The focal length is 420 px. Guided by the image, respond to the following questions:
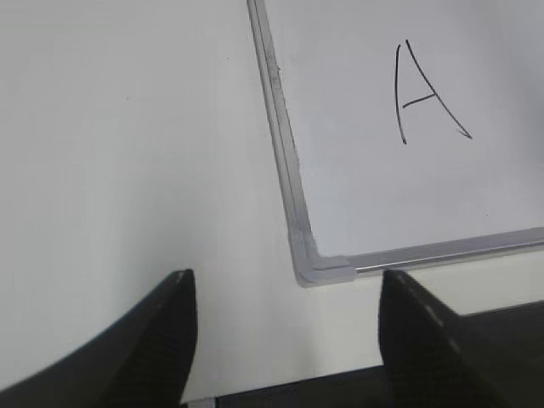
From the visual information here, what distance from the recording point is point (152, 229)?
14.58 inches

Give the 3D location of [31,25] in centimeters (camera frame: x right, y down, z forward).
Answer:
(-27.9, -19.1, 49.0)

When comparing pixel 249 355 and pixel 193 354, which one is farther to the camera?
pixel 249 355

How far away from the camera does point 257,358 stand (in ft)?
1.047

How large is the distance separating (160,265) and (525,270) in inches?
11.83

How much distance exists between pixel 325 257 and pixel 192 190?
0.135 m

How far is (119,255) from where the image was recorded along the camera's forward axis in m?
0.361

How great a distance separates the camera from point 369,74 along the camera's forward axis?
434 mm

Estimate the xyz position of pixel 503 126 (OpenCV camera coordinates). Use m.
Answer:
(0.219, -0.060, 0.400)

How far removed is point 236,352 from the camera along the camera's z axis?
1.055 feet

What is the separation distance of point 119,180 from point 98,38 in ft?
0.623

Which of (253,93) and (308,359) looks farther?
(253,93)

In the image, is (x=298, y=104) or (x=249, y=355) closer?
(x=249, y=355)

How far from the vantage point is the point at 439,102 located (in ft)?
1.362

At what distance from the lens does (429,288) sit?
339 millimetres

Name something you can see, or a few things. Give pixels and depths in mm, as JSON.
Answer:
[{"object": "bare table", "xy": [127, 153], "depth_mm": 408}, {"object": "blackboard", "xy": [476, 195], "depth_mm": 369}]

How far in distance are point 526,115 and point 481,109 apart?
41 mm

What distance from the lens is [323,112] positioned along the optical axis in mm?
416
